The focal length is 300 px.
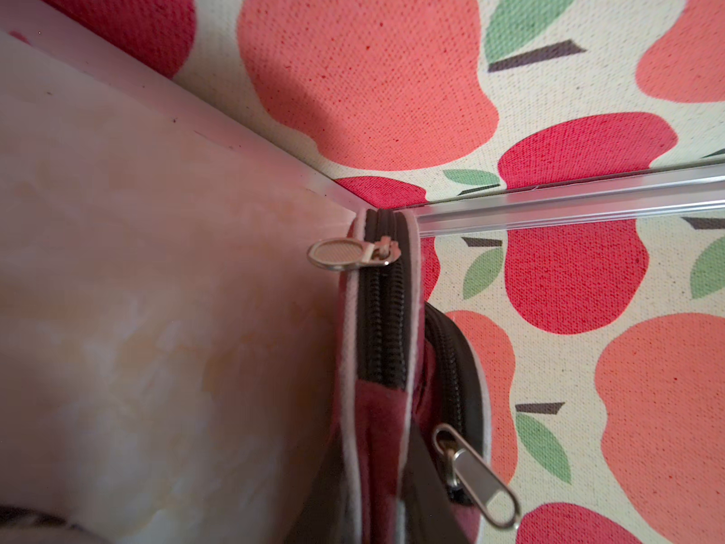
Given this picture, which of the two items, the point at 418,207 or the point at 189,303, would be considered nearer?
the point at 189,303

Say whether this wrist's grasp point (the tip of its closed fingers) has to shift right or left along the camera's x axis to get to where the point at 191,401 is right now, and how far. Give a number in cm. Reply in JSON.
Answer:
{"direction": "left", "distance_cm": 8.0}

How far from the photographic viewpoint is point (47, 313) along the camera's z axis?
0.330ft

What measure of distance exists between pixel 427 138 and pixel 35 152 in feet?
0.649

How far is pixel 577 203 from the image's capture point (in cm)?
30.9

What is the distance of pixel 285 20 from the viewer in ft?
0.419

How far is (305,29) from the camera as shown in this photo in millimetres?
132

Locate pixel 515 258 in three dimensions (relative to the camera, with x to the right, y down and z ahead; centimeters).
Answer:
(18.2, -1.5, 35.4)

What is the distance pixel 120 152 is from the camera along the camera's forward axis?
0.121 metres

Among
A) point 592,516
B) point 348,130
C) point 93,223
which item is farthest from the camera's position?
point 592,516

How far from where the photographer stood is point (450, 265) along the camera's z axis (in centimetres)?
39.2

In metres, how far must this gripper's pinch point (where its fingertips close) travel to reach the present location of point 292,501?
0.136

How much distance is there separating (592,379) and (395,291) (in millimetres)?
335

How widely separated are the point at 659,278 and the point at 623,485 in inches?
7.50

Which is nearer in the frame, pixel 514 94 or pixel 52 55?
pixel 52 55

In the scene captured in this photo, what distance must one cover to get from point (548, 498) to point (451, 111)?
372mm

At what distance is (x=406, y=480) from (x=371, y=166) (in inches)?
8.79

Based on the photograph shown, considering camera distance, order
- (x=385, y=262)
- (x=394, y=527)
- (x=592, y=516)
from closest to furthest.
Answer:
(x=394, y=527)
(x=385, y=262)
(x=592, y=516)

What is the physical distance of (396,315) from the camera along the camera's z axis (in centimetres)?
8.3

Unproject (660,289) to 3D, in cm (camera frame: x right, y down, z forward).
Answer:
(29.4, 1.6, 29.0)

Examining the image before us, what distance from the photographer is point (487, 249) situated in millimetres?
370

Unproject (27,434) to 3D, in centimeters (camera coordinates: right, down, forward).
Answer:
(-10.1, 4.6, 9.6)

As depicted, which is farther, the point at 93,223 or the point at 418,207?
the point at 418,207

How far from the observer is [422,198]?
1.107 ft

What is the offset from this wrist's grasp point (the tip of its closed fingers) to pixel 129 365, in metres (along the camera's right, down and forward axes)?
(-0.093, -0.015, 0.024)

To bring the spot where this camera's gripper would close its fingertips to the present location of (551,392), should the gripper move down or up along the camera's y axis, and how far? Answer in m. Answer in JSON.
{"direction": "down", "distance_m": 0.074}

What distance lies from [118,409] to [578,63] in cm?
25.5
